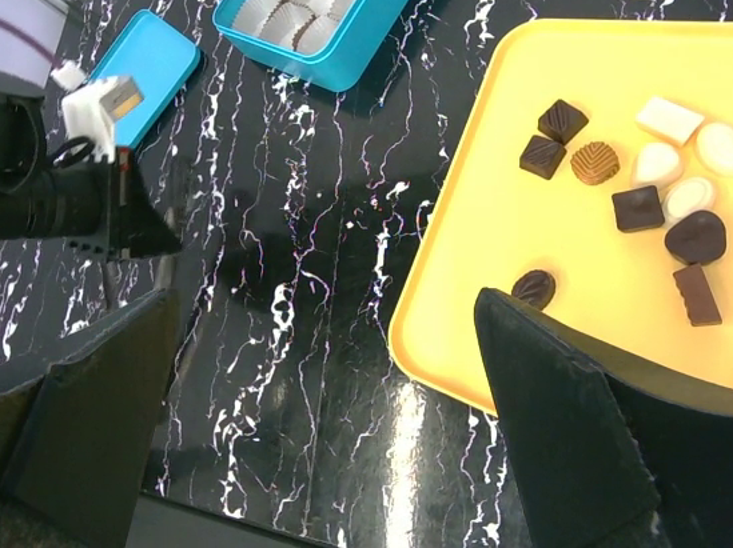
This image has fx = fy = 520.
From the fingertips, how far forward (along the gripper axis) is the yellow tray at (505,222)? Roughly is fine. 7 inches
how much distance between gripper fingers and the chocolate at (694,240)
Roughly is fine. 11 inches
How far laterally do the gripper fingers have to travel to be aligned with the yellow tray? Roughly is fine. 5 inches right
